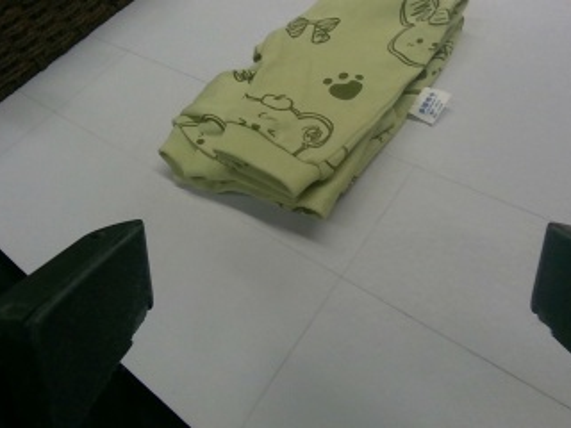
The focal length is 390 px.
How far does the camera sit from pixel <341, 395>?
Around 19.2 cm.
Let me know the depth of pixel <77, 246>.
Around 7.9 cm.
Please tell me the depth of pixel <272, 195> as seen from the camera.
Around 23.2 cm.
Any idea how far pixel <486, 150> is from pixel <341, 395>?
Around 17.8 cm.
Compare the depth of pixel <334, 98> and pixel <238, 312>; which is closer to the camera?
Pixel <238, 312>.
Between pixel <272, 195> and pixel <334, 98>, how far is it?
Around 8.8 cm.
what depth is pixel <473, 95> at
Around 27.6 cm.
